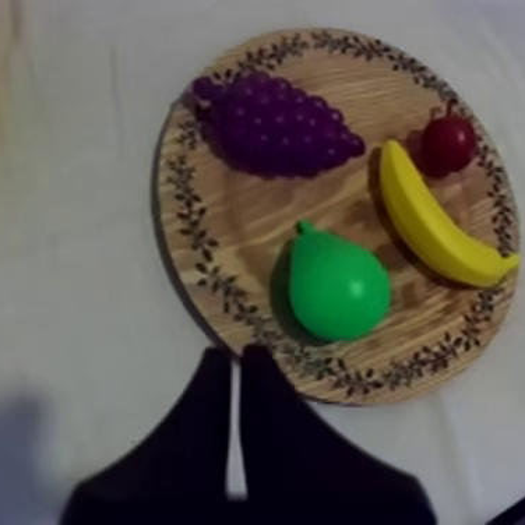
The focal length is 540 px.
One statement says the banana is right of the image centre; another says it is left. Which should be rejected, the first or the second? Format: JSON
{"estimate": "the second"}

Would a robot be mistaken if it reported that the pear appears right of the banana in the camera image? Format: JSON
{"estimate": "yes"}

